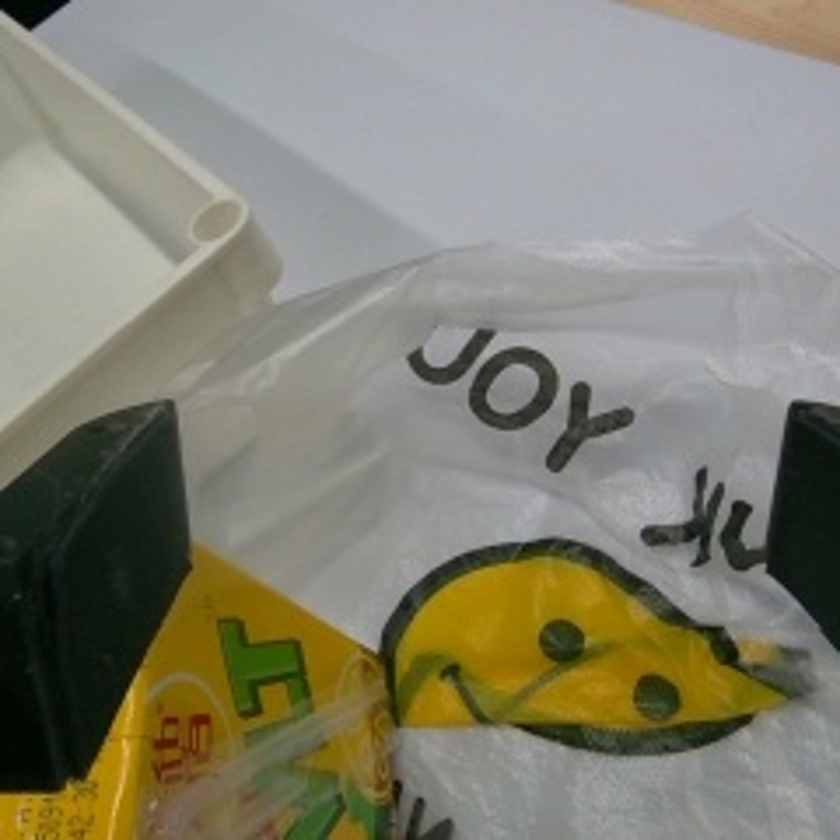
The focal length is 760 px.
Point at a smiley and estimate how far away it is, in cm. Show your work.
Pixel: (537, 642)
Edge pixels: (391, 620), (790, 673)
Size in pixels = √((790 − 391)² + (673 − 620)²) = 403 px
Physical size ≈ 10.5 cm
Distance = focal length × physical size ÷ size in pixels = 760 × 10.5 ÷ 403 = 19.8 cm
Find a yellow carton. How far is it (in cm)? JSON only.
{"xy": [243, 754], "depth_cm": 13.6}
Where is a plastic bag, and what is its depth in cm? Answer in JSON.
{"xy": [512, 400], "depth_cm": 23.0}
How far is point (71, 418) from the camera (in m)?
0.21
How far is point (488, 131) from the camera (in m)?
0.32
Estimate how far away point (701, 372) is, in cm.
21.3
